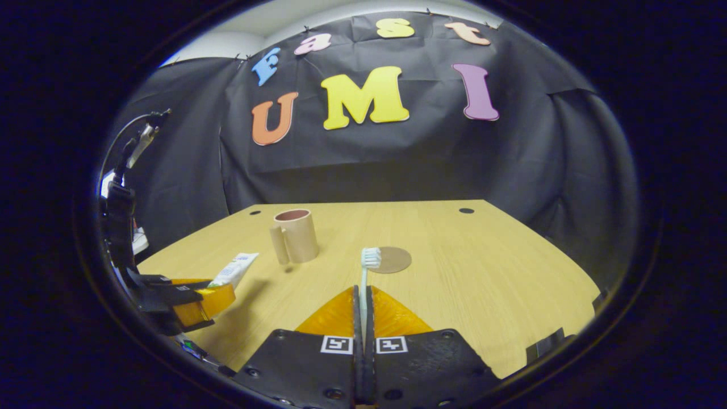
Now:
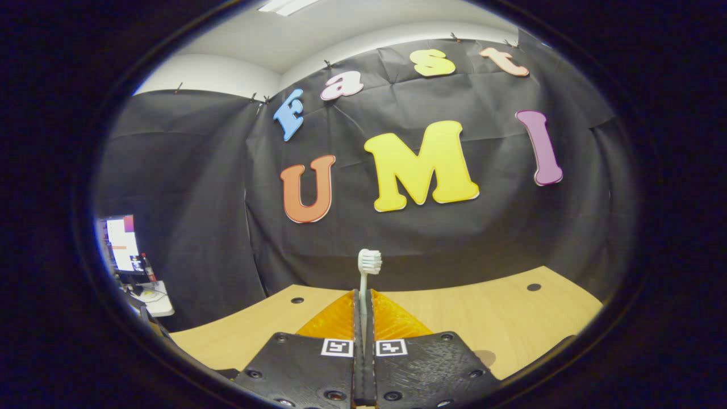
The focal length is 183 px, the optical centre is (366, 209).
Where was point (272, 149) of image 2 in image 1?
[247, 93]
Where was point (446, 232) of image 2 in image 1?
[378, 145]
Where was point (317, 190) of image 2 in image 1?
[280, 117]
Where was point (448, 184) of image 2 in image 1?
[383, 108]
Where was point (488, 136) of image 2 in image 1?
[424, 78]
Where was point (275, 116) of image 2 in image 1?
[253, 68]
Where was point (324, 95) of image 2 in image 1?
[297, 51]
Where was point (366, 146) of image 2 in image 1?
[322, 84]
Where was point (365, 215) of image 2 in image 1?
[316, 133]
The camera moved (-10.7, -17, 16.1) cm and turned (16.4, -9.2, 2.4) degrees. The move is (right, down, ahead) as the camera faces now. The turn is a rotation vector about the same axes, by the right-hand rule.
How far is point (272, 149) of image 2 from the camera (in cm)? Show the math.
Same point in image 1: (247, 93)
Lens distortion: too large to triangulate
Depth by eye ~ 88.2 cm
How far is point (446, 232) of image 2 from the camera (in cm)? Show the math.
Same point in image 1: (378, 145)
Lens distortion: too large to triangulate
Depth by eye ~ 55.6 cm
